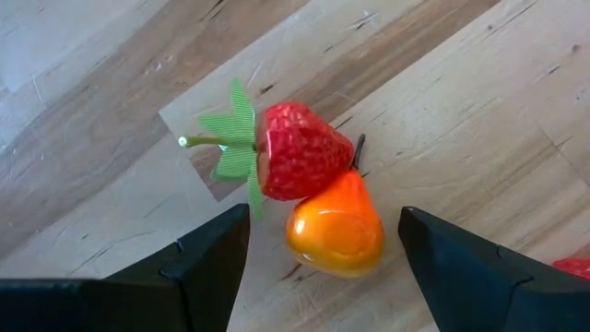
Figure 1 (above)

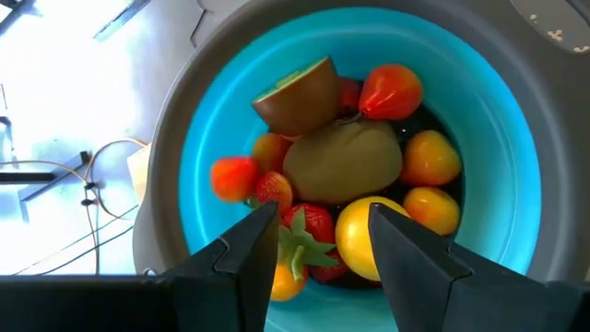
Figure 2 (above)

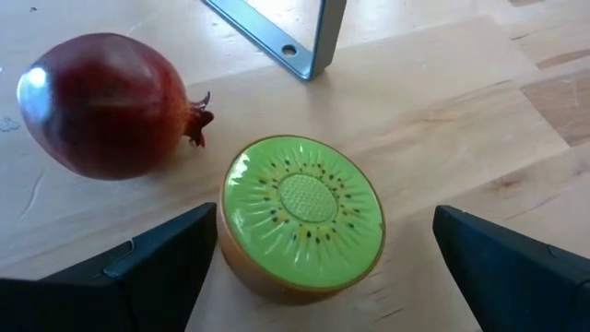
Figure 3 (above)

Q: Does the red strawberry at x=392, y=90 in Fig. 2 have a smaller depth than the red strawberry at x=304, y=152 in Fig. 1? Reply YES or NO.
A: NO
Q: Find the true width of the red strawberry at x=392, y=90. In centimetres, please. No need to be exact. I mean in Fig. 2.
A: ~3 cm
